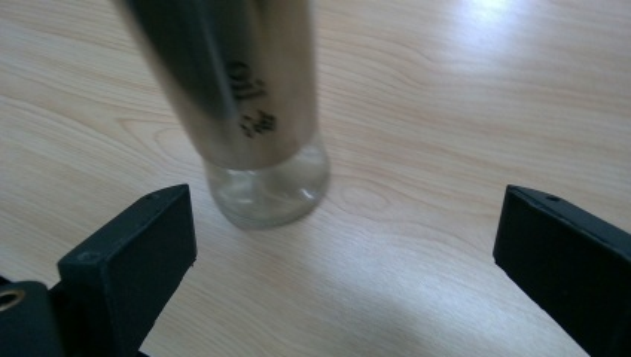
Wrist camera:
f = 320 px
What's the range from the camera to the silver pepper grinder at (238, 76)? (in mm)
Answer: approximately 87 millimeters
